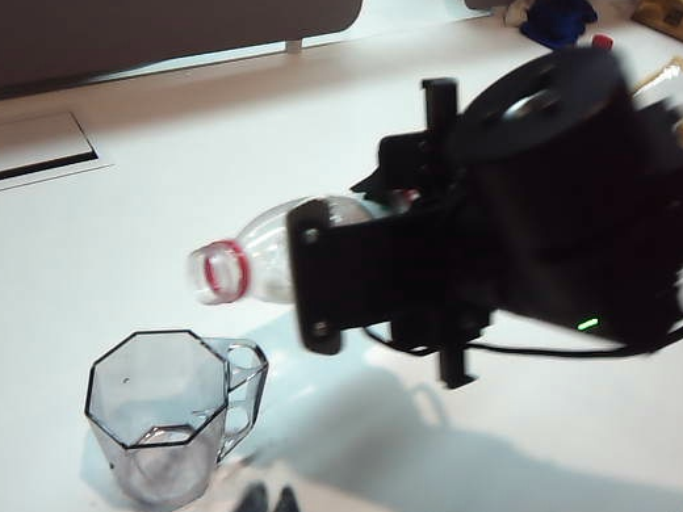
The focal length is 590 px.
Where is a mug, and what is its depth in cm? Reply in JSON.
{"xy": [175, 394], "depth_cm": 41.5}
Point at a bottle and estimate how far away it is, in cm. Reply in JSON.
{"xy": [244, 265], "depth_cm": 30.0}
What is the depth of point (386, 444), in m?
0.45
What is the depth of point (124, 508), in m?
0.39
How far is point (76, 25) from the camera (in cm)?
64.4
